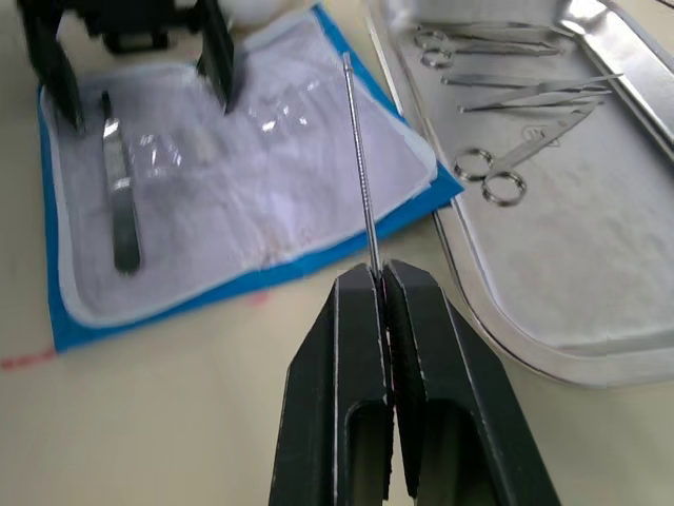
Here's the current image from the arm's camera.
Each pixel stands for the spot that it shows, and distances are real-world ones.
1. The point at (487,275) from the point at (418,292), distance? Tell me briefly.
I'd say 12.2 cm.
2. The point at (494,178) from the point at (657,53), distance? Tell me briefly.
I'd say 17.9 cm.
3. The point at (396,297) from the point at (362,365), distance? Tell me briefly.
I'd say 2.0 cm.
4. Tell me the distance from the camera to the point at (657,53). Tell me briefly.
The camera is 28.8 cm from the point at (657,53).
